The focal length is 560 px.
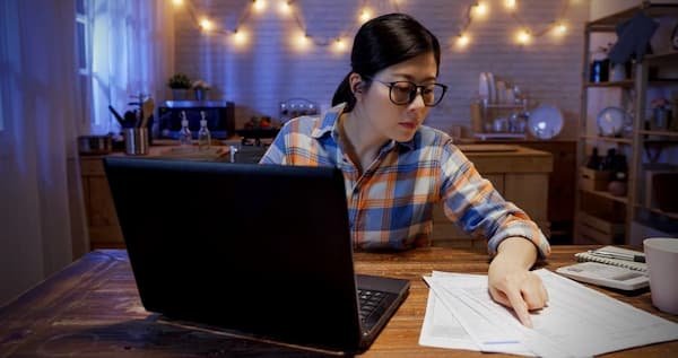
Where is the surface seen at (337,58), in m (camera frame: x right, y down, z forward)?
(-0.01, -1.03, 4.75)

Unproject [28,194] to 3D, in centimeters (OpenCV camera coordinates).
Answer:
(-124, 6, 221)

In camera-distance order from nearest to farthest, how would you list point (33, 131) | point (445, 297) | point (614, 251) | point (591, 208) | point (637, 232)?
point (445, 297)
point (614, 251)
point (33, 131)
point (637, 232)
point (591, 208)

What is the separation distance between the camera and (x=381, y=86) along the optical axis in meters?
1.29

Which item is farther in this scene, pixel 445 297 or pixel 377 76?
pixel 377 76

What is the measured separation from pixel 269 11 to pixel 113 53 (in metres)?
1.64

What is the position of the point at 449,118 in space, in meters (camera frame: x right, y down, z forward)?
(0.96, -0.53, 4.85)

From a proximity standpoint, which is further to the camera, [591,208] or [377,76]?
[591,208]

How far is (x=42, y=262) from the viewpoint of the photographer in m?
2.30

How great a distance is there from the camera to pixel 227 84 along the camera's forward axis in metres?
4.71

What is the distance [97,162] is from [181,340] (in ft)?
7.25

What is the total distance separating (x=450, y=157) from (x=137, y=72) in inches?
117

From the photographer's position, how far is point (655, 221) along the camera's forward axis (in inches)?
142

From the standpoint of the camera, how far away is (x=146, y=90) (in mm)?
3924

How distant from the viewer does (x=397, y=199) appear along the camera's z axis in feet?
4.63

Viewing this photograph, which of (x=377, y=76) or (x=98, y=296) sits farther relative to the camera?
(x=377, y=76)

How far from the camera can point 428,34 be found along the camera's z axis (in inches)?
52.4

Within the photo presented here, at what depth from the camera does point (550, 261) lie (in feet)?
3.92

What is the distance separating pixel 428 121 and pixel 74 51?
2.99 metres

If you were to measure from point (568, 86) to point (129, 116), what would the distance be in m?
3.69

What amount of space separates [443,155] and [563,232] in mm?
3602

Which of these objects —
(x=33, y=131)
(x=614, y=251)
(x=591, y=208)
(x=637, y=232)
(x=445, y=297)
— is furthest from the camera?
(x=591, y=208)

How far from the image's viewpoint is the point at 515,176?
116 inches
